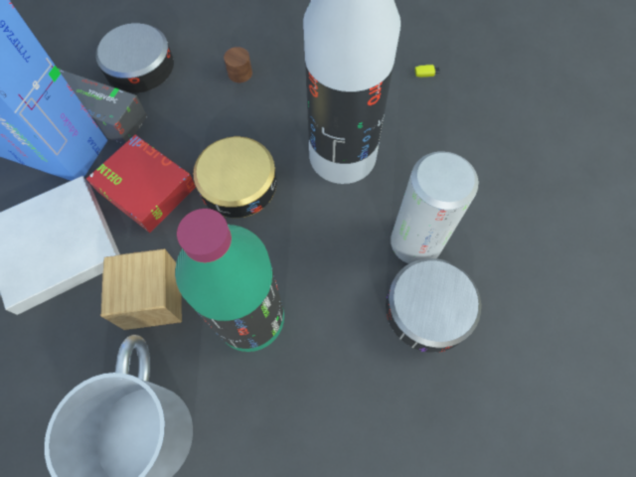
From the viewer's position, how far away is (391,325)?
459mm

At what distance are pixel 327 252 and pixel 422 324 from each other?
124 mm

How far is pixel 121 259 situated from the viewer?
437 millimetres

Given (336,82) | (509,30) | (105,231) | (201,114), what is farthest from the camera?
(509,30)

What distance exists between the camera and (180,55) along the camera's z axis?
23.93 inches

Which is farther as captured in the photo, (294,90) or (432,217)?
(294,90)

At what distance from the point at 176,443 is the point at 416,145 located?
390mm

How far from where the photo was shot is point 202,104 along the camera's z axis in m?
0.576

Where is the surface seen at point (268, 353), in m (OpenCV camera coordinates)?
(-0.047, 0.110, 0.458)

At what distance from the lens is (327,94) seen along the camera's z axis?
405mm

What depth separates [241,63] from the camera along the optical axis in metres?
0.565

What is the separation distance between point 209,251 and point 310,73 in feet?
0.653

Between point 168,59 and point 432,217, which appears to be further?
point 168,59

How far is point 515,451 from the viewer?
0.421 m

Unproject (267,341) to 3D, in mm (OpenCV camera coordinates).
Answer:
(-47, 96, 447)

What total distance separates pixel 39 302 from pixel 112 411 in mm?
137

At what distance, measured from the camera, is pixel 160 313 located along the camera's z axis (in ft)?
1.425
